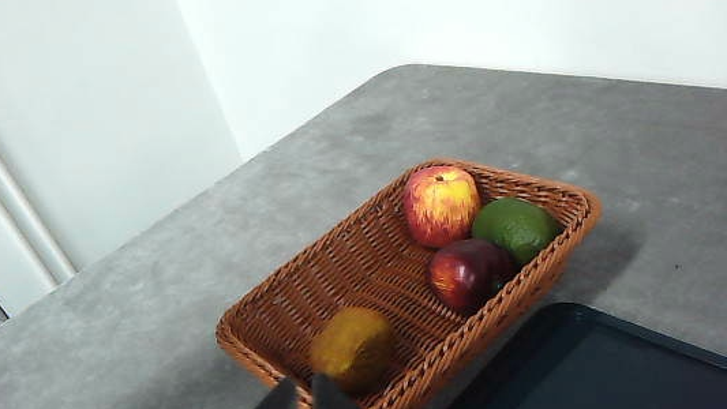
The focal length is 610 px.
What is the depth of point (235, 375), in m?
0.55
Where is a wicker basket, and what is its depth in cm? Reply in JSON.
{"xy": [304, 293], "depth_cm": 55.6}
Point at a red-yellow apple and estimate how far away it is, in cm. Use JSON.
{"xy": [441, 203], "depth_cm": 54.1}
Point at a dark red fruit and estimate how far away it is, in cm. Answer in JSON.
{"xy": [468, 273], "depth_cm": 47.2}
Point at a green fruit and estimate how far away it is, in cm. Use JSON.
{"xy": [518, 228], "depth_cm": 49.0}
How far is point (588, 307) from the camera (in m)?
0.48
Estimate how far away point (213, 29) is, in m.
1.38
